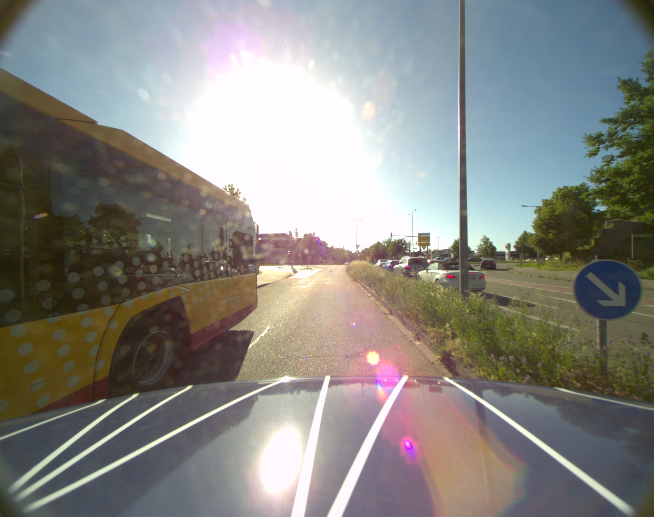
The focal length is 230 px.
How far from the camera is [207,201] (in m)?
4.00

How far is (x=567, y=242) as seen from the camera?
2427 cm

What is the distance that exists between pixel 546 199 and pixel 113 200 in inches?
2151

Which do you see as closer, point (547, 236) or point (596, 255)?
point (596, 255)

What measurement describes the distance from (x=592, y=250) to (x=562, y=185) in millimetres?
22321

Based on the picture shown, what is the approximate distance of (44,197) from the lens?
120 inches

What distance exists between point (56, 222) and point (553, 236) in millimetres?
36040

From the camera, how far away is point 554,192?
38.7 m

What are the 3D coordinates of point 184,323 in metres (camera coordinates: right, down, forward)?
(-2.01, 0.87, 3.21)

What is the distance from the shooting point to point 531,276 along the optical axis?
20066 mm

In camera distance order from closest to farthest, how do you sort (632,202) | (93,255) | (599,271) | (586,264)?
1. (93,255)
2. (632,202)
3. (599,271)
4. (586,264)

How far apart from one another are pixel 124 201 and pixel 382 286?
8.20 meters

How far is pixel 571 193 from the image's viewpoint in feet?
120

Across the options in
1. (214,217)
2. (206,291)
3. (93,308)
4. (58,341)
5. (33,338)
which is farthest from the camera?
(214,217)

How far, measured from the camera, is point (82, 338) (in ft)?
6.42

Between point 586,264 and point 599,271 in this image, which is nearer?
point 599,271

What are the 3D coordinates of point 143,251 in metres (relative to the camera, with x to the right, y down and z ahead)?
(-4.10, -0.21, 5.10)

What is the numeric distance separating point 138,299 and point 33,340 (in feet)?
3.28

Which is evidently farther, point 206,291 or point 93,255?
point 93,255

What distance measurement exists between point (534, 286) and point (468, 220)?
1337 cm

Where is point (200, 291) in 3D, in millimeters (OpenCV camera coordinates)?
(-1995, 480, 3588)

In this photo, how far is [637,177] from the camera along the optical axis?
11.7 m

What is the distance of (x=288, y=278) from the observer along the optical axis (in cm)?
2118
